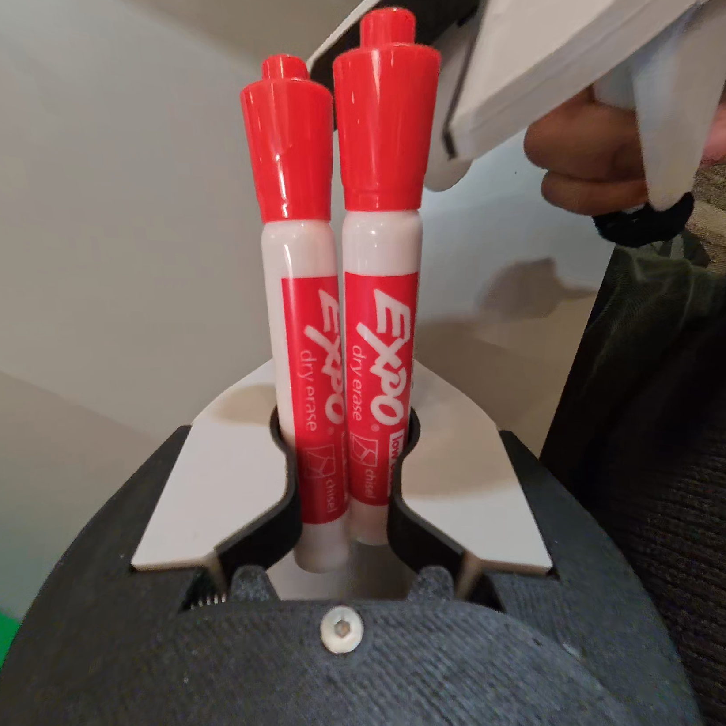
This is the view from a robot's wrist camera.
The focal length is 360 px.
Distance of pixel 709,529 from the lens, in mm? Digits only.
148
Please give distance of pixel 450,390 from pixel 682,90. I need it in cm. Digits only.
7.5
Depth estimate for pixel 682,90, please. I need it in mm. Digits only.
69
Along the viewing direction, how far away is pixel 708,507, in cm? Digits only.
15.1
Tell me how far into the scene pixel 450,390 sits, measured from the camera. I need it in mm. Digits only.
108
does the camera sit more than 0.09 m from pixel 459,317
yes
